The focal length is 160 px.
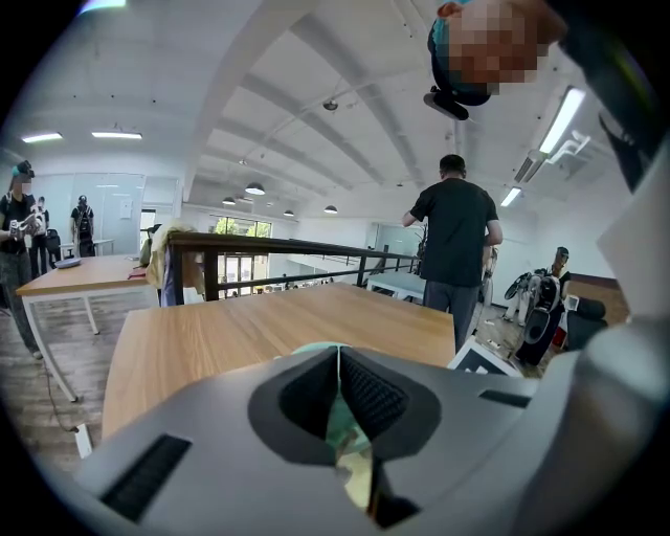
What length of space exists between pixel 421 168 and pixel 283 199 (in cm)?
545.0

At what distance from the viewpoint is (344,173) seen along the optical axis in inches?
195.12

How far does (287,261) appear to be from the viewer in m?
6.63

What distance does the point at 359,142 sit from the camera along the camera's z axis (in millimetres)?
3290

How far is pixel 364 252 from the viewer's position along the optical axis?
5.250ft

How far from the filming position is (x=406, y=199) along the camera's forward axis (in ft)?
16.14

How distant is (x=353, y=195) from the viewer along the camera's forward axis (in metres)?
5.77

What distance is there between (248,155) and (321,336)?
5.46m

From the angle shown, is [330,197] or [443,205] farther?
[330,197]

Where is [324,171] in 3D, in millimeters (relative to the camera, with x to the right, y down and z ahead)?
(-377, -3250, 4756)

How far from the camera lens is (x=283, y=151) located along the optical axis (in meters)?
3.62

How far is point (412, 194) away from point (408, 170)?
132.8 centimetres

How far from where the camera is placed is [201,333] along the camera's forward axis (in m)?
0.34

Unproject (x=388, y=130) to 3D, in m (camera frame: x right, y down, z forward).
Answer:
(1.055, -2.723, 2.419)

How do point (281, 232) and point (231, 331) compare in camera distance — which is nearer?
point (231, 331)

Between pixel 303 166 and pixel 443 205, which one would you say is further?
pixel 303 166

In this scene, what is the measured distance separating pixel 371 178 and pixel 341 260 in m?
3.34

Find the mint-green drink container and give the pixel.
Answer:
(341,431)
